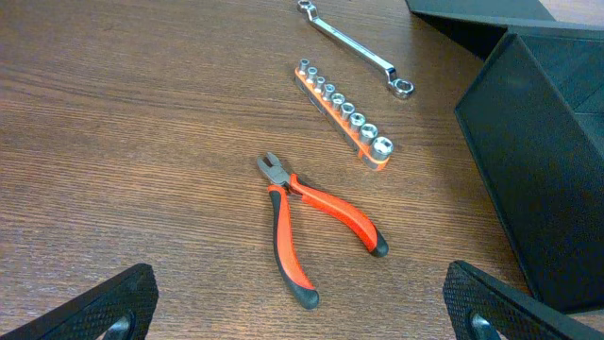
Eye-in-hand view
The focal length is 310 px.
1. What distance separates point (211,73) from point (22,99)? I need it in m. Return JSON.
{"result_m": 0.149}
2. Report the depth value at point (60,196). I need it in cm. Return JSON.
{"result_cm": 20.3}
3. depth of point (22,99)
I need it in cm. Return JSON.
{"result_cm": 24.2}
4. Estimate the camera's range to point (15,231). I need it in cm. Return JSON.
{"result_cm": 18.8}
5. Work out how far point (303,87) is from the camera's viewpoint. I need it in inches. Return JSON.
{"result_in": 10.9}
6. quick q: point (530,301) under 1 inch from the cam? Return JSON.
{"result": false}
